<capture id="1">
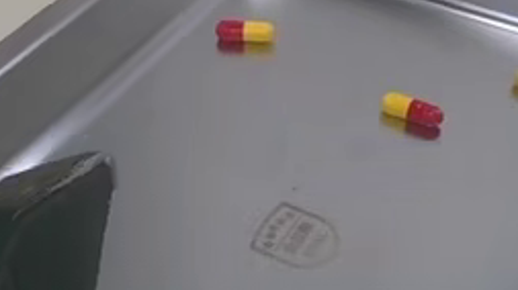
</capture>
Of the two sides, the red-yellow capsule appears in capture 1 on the right.
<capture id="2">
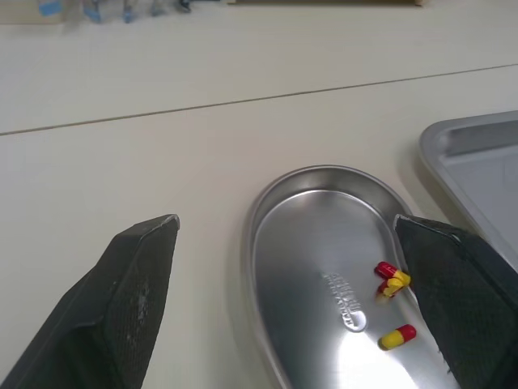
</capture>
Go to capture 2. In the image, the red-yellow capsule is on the right.
